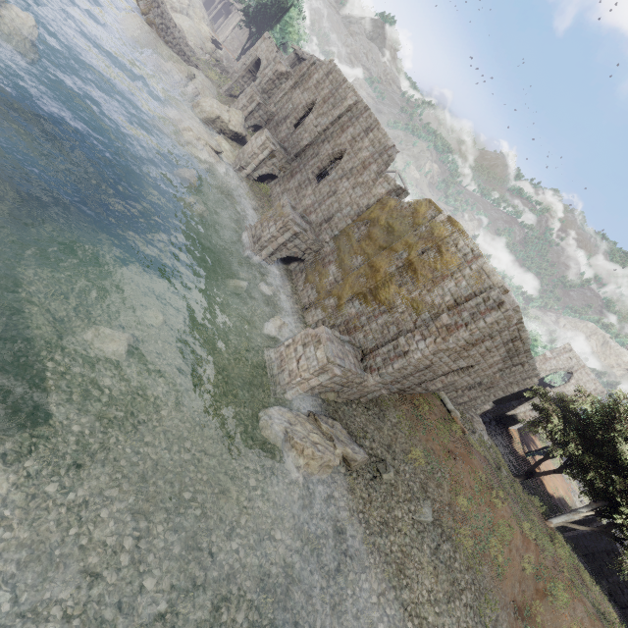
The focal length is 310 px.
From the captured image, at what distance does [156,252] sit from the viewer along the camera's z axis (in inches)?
558

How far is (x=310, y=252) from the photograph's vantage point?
2028 cm

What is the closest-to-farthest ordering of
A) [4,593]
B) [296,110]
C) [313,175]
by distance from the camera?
[4,593] < [313,175] < [296,110]

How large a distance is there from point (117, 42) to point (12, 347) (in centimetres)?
2785

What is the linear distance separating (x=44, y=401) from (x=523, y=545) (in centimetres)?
2154

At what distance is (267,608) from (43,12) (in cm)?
3165

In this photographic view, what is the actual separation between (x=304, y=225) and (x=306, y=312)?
220 inches

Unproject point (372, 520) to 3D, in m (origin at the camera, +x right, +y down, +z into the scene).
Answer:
(2.34, 8.27, 12.58)

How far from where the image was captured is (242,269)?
1809 centimetres

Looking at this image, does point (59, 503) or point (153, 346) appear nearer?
point (59, 503)

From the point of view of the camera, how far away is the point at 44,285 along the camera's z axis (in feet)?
31.2

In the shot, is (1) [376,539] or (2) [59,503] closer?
(2) [59,503]

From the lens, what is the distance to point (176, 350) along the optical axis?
11555 millimetres

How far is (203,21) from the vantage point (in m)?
43.8

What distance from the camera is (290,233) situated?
60.5 ft

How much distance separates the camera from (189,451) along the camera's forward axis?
9508 millimetres

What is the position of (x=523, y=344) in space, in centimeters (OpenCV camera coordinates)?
(1130, 167, 1694)

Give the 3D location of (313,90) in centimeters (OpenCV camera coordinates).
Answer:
(-4, -1972, 2773)

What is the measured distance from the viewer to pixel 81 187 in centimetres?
1319

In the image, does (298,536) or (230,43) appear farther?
(230,43)

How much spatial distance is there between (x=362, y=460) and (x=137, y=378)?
946cm

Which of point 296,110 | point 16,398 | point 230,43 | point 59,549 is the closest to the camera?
point 59,549

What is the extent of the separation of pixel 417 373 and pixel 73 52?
2735cm
